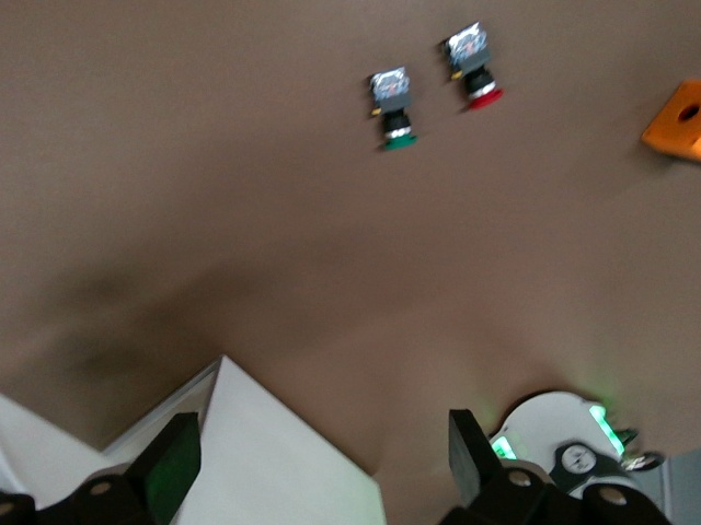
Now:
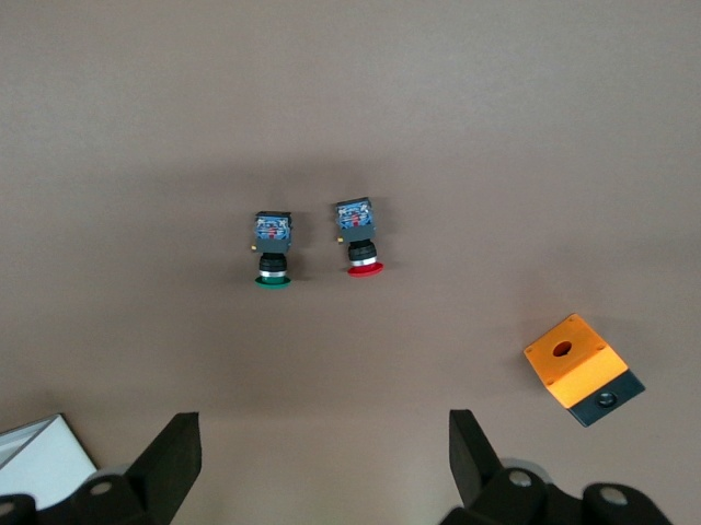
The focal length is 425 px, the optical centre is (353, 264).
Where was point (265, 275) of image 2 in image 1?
[393, 134]
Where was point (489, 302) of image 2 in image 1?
[602, 97]
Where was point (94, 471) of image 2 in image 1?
[272, 392]
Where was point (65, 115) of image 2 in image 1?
[153, 36]
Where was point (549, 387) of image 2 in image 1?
[692, 148]
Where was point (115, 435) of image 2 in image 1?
[280, 353]
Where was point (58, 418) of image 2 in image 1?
[224, 357]
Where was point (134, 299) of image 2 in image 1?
[267, 210]
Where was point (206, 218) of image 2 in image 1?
[319, 100]
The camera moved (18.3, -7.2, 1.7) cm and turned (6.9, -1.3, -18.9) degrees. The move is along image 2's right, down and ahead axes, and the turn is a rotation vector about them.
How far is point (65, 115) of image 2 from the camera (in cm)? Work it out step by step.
Same point in image 1: (153, 36)
Lens distortion: small
Without the rotation = (153, 36) rotated by (-6.9, 1.3, 18.9) degrees = (247, 53)
Shift in x = 247 − 65 = 182 px
Pixels from centre = 247 − 353 = -106 px
Depth = (focal length × move right − pixels from centre × move ahead) ÷ shift = (425 × 18.3 − (-106) × 1.7) ÷ 182 = (7777.5 − (-180.2)) ÷ 182 = 7957.7 ÷ 182 = 43.7 cm
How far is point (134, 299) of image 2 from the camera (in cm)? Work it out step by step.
Same point in image 1: (267, 210)
Lens distortion: small
Without the rotation = (267, 210) rotated by (-6.9, 1.3, 18.9) degrees = (291, 238)
Shift in x = 291 − 134 = 157 px
Pixels from centre = 291 − 353 = -62 px
Depth = (focal length × move right − pixels from centre × move ahead) ÷ shift = (425 × 18.3 − (-62) × 1.7) ÷ 157 = (7777.5 − (-105.4)) ÷ 157 = 7882.9 ÷ 157 = 50.2 cm
